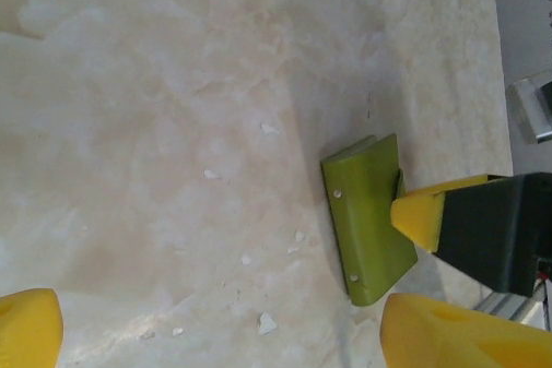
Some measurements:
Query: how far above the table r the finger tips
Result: 10.8 centimeters
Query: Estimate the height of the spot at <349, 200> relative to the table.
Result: 1.6 centimeters
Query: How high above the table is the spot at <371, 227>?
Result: 1.9 centimeters
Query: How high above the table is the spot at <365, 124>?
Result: 0.0 centimeters
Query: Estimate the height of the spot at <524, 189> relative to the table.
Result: 11.4 centimeters
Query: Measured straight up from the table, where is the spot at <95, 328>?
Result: 0.0 centimeters
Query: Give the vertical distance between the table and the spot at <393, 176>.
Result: 2.0 centimeters
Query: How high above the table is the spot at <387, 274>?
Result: 1.9 centimeters
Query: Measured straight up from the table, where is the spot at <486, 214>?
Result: 9.9 centimeters
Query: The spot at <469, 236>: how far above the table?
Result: 9.1 centimeters
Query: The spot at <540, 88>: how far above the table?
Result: 11.0 centimeters
